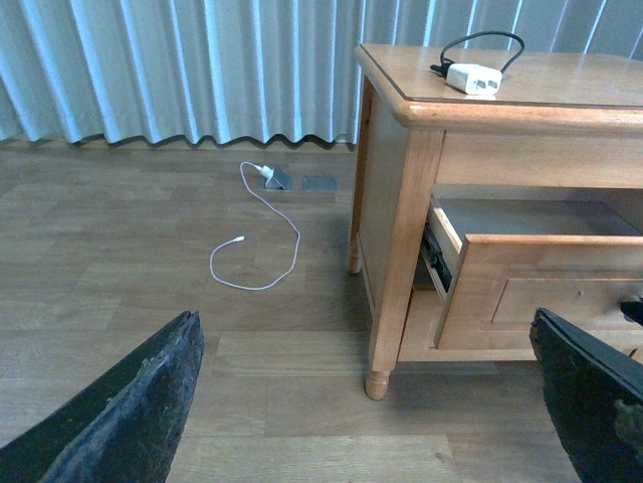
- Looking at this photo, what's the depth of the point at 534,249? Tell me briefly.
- 14.5 inches or so.
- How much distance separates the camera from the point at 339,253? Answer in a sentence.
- I'd say 43.0 inches.
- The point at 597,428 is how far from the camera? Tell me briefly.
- About 3.0 inches.
